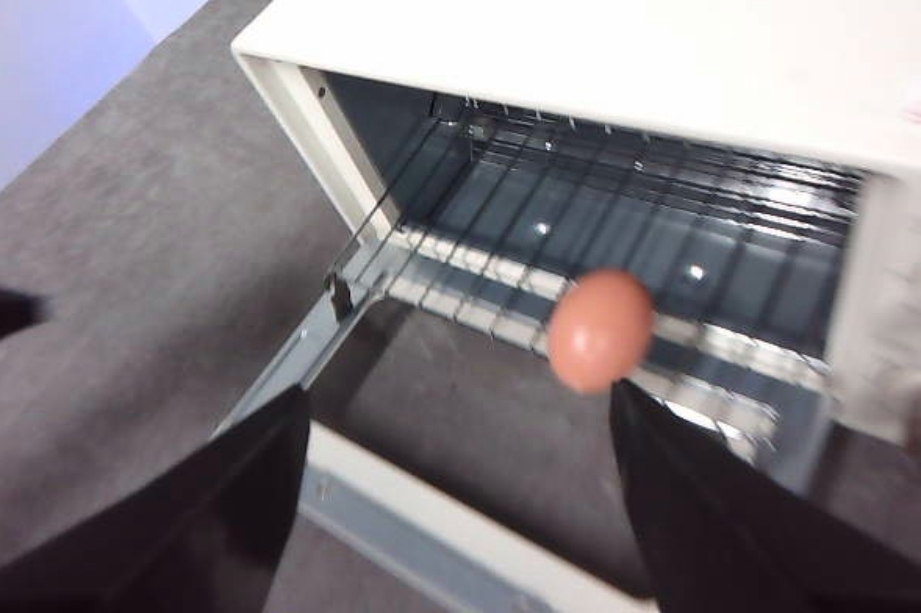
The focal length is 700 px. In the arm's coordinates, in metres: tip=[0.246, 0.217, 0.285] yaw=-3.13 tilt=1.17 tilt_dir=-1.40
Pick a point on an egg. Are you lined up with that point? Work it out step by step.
Egg: at (601, 329)
Spot straight below the gripper: below the picture
Gap right in the picture: about 0.011 m
Gap up in the picture: about 0.120 m
Picture right, in the arm's axes = (cos(yaw), sin(yaw)) = (cos(-3.13), sin(-3.13)) = (-1.000, -0.012)
Picture up, in the arm's axes = (-sin(yaw), cos(yaw)) = (0.012, -1.000)
Move = gap right * picture right + gap up * picture up = 0.011 * (-1.000, -0.012) + 0.120 * (0.012, -1.000) = (-0.010, -0.120) m
New position = tip + move = (0.246, 0.217) + (-0.010, -0.120) = (0.236, 0.097) m
Distance to move = sqrt((-0.010)^2 + (-0.120)^2) = 0.120 m
Lined up (within 0.02 m)? 0.120 >= 0.02, so no
